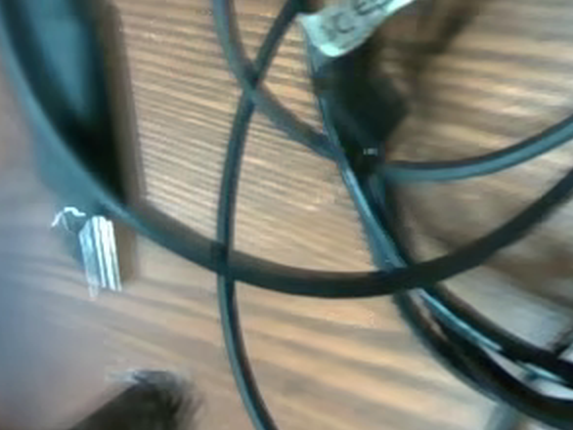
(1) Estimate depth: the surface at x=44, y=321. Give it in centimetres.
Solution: 33.3 cm from the camera.
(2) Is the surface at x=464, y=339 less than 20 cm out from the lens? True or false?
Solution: True.
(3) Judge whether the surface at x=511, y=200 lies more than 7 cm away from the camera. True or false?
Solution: True.
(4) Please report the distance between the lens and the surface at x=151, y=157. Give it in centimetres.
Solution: Close to 22.6 cm.
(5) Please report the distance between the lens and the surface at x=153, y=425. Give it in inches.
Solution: The surface at x=153, y=425 sits about 3.3 in away.
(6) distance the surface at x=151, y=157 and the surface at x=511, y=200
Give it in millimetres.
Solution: That's roughly 133 mm.
